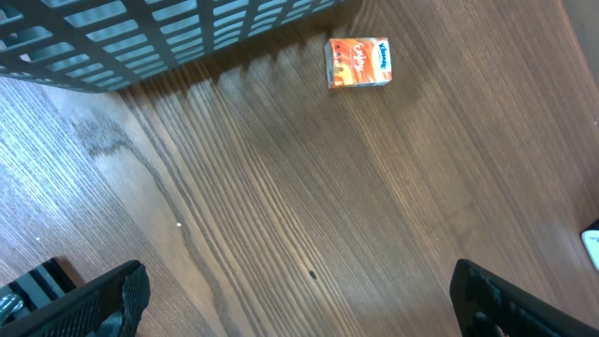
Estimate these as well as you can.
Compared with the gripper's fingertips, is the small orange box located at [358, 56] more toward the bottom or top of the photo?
Top
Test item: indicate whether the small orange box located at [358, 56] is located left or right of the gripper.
Right
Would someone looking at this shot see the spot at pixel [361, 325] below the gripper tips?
Yes
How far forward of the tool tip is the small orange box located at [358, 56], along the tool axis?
29.7cm
